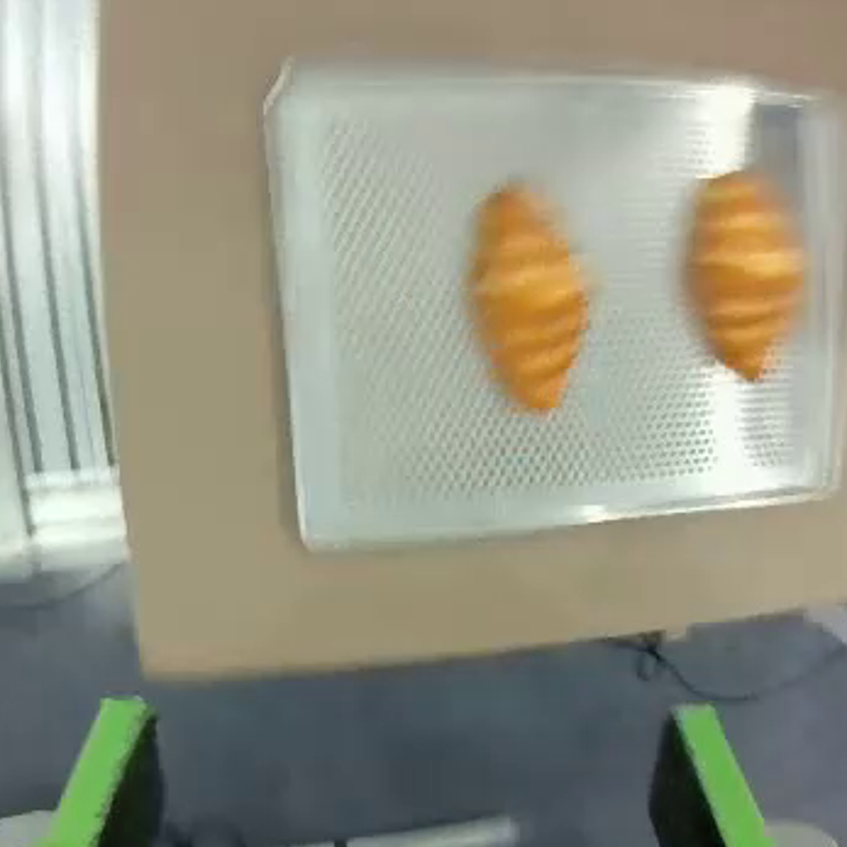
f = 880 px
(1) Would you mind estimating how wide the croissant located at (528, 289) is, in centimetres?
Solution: 6.9 cm
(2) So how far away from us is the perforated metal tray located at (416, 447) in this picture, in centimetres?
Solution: 57.1 cm
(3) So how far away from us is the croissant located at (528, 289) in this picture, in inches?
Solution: 20.3 in
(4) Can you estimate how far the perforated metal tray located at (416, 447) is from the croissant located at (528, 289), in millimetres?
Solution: 127 mm
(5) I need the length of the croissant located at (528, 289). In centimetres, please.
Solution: 14.0 cm
